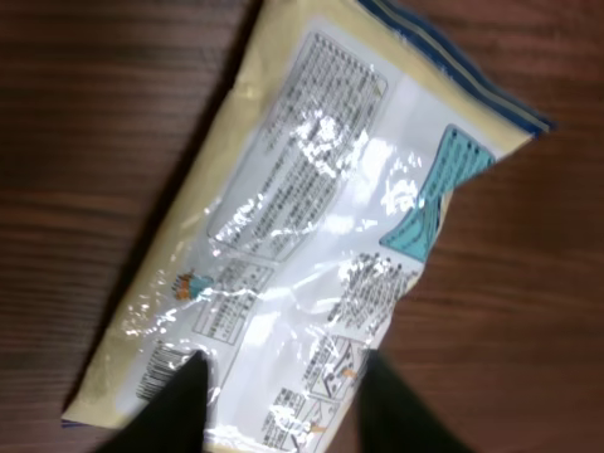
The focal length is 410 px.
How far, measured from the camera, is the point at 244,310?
177mm

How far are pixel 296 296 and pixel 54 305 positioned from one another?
104 millimetres

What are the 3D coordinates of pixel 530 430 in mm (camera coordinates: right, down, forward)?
(180, 162, 331)

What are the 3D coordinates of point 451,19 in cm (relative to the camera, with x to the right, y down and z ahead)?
(6.8, -9.6, 19.2)

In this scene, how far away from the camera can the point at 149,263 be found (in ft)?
0.548

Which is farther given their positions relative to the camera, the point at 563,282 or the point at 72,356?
the point at 563,282

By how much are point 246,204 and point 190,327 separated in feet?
0.197

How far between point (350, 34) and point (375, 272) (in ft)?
0.326

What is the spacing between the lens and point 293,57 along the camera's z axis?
5.83 inches

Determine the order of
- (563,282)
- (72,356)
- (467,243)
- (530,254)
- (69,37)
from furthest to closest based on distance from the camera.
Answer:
1. (563,282)
2. (530,254)
3. (467,243)
4. (72,356)
5. (69,37)

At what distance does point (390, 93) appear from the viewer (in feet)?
0.531

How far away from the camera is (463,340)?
268 mm

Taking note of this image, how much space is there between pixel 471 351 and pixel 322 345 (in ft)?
0.432

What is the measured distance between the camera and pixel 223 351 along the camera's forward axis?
0.592 feet

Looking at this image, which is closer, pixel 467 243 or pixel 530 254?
pixel 467 243

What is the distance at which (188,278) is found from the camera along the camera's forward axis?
0.167m

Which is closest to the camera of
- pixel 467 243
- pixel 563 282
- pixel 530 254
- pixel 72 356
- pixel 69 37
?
pixel 69 37

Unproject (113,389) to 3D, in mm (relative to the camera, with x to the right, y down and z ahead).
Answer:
(-86, 74, 180)

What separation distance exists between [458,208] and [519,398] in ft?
0.580

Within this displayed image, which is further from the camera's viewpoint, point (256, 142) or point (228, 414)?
point (228, 414)

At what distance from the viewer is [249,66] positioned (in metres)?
0.147

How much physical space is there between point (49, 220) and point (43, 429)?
10.4 cm

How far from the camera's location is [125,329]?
172 mm
